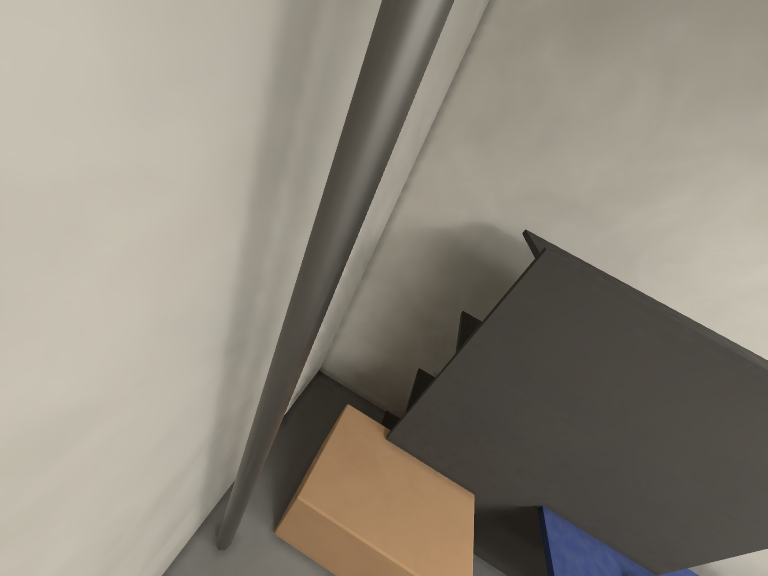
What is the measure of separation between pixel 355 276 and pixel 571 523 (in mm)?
1762

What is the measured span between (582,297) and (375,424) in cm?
130.2

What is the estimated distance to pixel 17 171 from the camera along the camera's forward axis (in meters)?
0.211

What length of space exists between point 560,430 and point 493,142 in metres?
1.380

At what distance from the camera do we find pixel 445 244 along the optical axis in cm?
163.0

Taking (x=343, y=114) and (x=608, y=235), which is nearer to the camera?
(x=343, y=114)

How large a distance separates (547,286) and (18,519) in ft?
4.225

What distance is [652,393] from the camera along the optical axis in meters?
1.017

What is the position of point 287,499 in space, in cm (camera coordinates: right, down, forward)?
(-58.4, 128.1, 165.1)

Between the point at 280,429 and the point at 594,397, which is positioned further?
the point at 280,429

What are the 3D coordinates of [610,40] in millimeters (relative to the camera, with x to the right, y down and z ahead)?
(903, -987, 1087)

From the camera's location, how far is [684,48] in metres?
1.038

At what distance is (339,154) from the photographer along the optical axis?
0.383 m

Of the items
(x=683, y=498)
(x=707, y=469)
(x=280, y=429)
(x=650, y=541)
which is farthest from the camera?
(x=280, y=429)

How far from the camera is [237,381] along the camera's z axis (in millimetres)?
843

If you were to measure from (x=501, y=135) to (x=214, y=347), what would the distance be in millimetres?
1476

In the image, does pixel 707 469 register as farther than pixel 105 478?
Yes

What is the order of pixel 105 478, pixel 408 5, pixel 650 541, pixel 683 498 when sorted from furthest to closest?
pixel 650 541 > pixel 683 498 > pixel 105 478 > pixel 408 5

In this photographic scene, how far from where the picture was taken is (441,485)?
153.7cm

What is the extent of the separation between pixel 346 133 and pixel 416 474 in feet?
5.654

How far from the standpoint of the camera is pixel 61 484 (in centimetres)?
41.8

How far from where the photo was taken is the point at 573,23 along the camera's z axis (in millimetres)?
1099

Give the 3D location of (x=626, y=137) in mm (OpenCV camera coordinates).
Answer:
(1059, -657, 1190)
